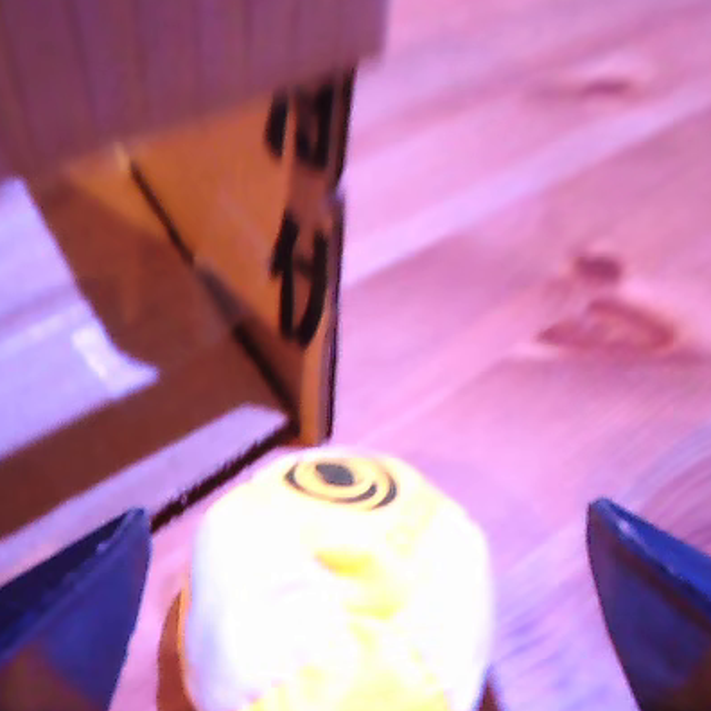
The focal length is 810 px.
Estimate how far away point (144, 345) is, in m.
0.185
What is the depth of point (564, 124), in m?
0.299
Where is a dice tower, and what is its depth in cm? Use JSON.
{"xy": [22, 74], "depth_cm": 8.8}
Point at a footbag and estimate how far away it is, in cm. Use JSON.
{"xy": [338, 604], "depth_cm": 12.7}
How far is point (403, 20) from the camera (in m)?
0.345
